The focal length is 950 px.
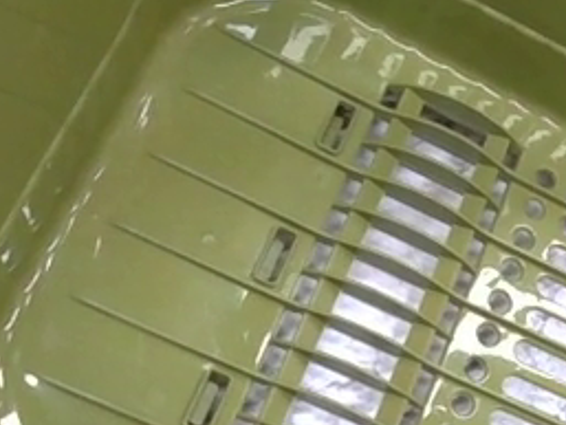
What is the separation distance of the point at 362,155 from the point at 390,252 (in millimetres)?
44

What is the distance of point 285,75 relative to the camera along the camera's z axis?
0.41 metres

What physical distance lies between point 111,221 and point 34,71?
3.57 inches

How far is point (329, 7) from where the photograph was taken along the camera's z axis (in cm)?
42.5

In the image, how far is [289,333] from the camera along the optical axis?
1.237 ft

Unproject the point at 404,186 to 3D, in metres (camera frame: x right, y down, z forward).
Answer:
(0.051, -0.011, 0.397)

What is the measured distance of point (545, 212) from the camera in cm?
41.1

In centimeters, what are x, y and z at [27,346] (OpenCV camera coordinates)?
(-8.8, 4.9, 35.9)

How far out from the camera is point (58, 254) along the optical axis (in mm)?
372

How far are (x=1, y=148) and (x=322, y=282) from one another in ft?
0.44

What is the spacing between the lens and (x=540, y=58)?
0.40 metres

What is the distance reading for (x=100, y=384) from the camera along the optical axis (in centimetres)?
35.9

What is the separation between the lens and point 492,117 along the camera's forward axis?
1.386 feet

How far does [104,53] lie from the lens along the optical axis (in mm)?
355

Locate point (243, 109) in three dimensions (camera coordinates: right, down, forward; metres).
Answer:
(-0.014, -0.041, 0.405)

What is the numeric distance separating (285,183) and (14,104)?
0.13 metres
